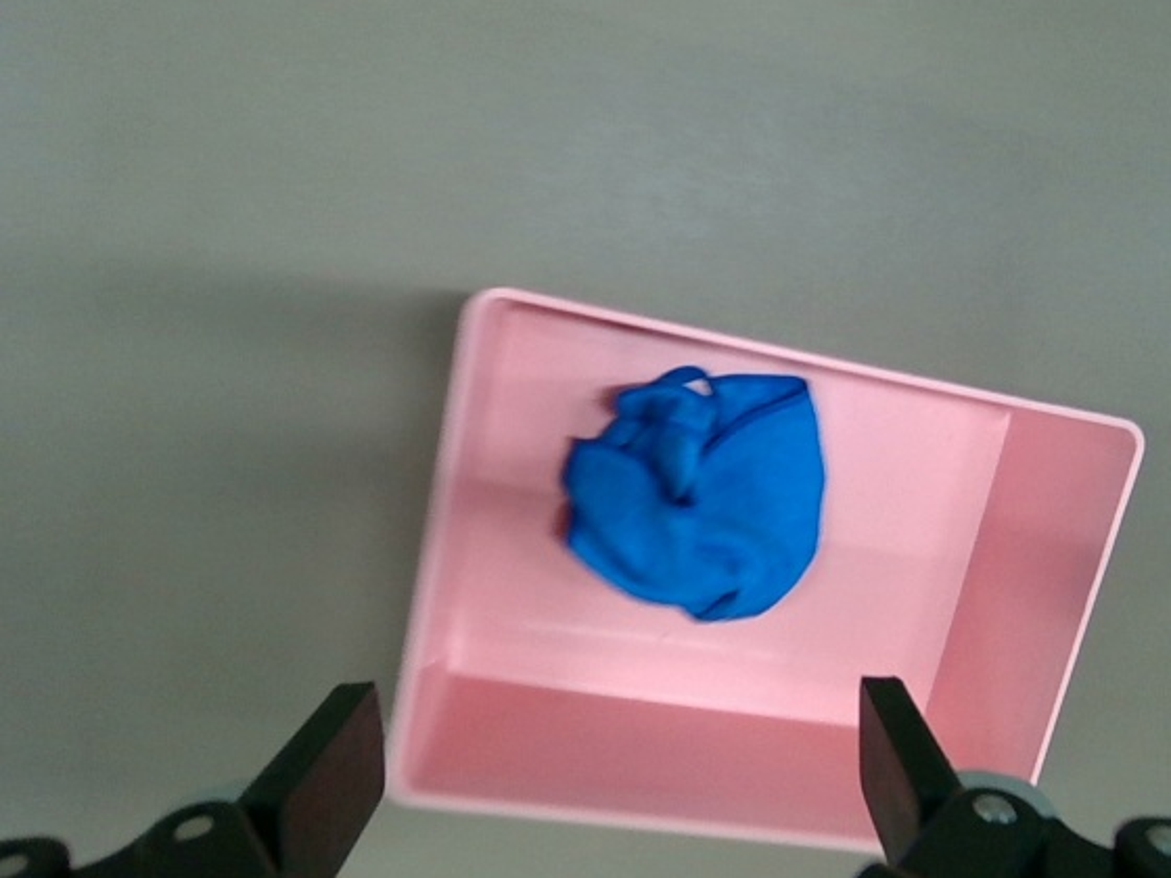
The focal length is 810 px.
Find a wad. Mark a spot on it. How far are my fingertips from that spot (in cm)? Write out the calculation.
Where the fingertips would meet: pixel (620, 692), depth: about 16.4 cm
Wad: pixel (699, 490), depth: about 41.7 cm
Ahead = object depth - fingertip depth = 41.7 - 16.4 = 25.3 cm
Right of the fingertips: about 2.4 cm
Down from the fingertips: about -1.3 cm
Distance = sqrt(ahead^2 + right^2 + down^2) = sqrt(25.3^2 + 2.4^2 + (-1.3)^2) = 25.4 cm
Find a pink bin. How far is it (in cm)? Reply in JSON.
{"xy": [919, 521], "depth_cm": 48.8}
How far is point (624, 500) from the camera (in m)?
0.43
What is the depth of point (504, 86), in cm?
41.1
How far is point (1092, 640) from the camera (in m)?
0.52
